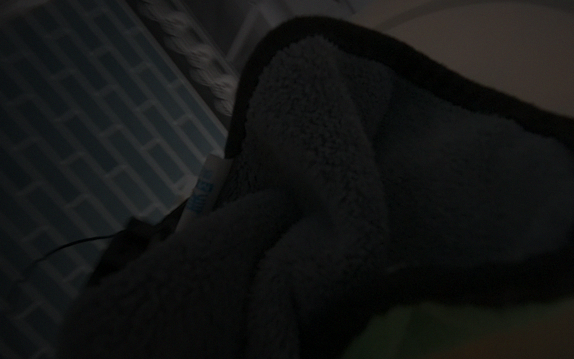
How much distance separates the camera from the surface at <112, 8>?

Around 65.1 cm

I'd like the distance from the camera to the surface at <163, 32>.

Around 68.3 cm

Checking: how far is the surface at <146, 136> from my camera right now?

Around 64.9 cm

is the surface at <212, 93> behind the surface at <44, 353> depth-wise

Yes

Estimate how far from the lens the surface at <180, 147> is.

Around 67.4 cm

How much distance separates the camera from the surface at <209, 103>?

Around 70.9 cm

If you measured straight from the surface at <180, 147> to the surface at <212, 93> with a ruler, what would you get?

Around 13.2 cm

